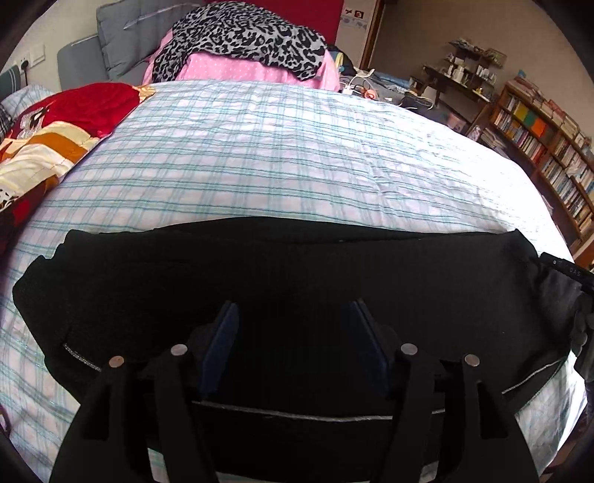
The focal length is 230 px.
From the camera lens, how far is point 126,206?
0.186 metres

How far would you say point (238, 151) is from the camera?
279 millimetres

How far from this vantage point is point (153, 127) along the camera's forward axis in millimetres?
281

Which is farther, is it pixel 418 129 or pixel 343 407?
pixel 418 129

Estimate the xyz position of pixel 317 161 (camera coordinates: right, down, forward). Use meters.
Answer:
(0.032, -0.112, 0.294)

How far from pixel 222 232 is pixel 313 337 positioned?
0.098 metres

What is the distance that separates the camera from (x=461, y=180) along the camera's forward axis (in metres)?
0.367

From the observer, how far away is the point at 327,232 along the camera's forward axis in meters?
0.184

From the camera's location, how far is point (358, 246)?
17.9 cm

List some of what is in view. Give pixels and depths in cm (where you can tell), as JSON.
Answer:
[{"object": "plaid-sheeted bed", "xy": [282, 160], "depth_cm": 28.1}, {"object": "leopard-print cloth", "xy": [245, 41]}]

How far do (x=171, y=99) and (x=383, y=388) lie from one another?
500 mm

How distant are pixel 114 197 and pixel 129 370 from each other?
213 mm

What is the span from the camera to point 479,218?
0.977 ft

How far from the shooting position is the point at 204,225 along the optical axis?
16.8cm

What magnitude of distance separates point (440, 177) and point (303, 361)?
404 mm

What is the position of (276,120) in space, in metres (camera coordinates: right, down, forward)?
(-0.029, -0.214, 0.351)

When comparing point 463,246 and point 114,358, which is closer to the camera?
point 114,358

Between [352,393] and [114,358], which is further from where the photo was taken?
[352,393]
